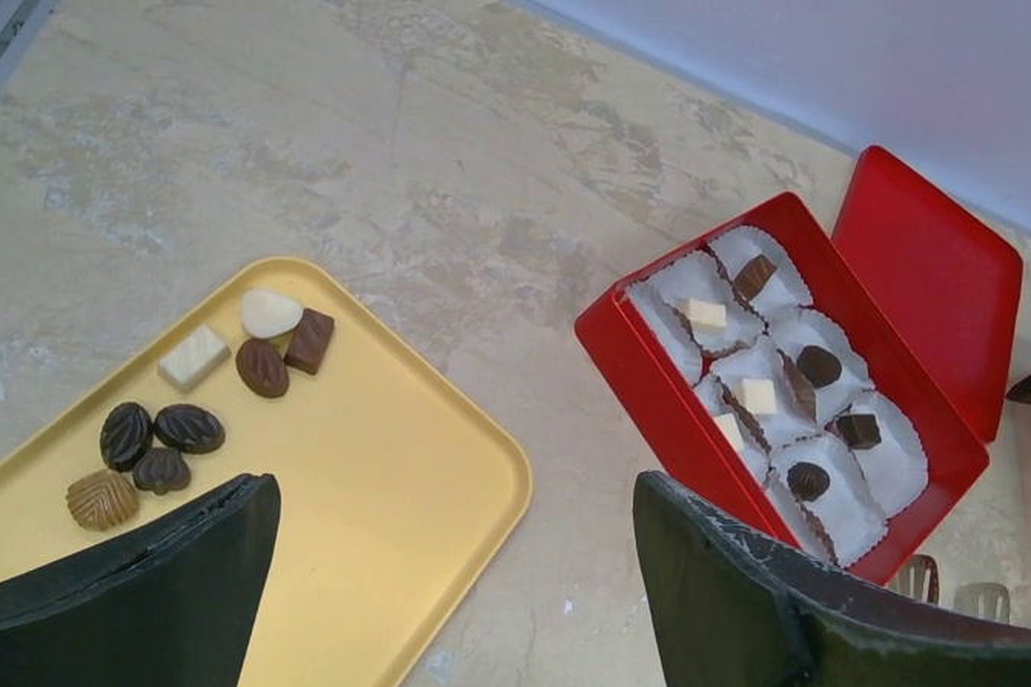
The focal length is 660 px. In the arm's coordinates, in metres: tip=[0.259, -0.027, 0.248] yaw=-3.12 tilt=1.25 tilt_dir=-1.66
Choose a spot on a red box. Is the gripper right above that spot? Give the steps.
Red box: pixel (647, 383)
Going straight down, the gripper lands at: (335, 586)
Error right in the image ~ 0.183 m
Error up in the image ~ 0.127 m
Image right, in the arm's axes = (cos(yaw), sin(yaw)) = (cos(-3.12), sin(-3.12)) = (-1.000, -0.022)
Image up, in the arm's axes = (-sin(yaw), cos(yaw)) = (0.022, -1.000)
Move = error right * image right + error up * image up = 0.183 * (-1.000, -0.022) + 0.127 * (0.022, -1.000) = (-0.180, -0.131) m
Goal = tip + move = (0.259, -0.027) + (-0.180, -0.131) = (0.079, -0.158) m
Length of the move = sqrt((-0.180)**2 + (-0.131)**2) = 0.223 m
Lined up (within 0.02 m)? 0.223 >= 0.02, so no
